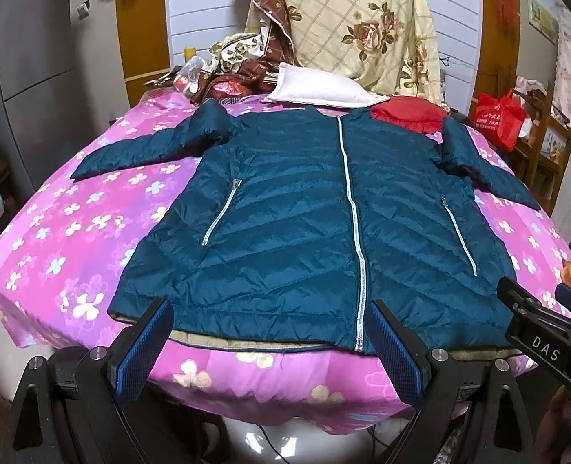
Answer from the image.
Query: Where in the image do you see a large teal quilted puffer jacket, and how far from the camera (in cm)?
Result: x=293, y=223, 29.6 cm
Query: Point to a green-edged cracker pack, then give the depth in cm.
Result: There isn't a green-edged cracker pack in this view.
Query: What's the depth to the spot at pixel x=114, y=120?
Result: It's about 127.3 cm away.
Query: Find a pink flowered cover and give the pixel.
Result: x=67, y=231
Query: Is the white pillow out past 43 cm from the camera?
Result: Yep
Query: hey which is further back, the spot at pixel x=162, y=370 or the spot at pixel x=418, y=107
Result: That's the spot at pixel x=418, y=107.
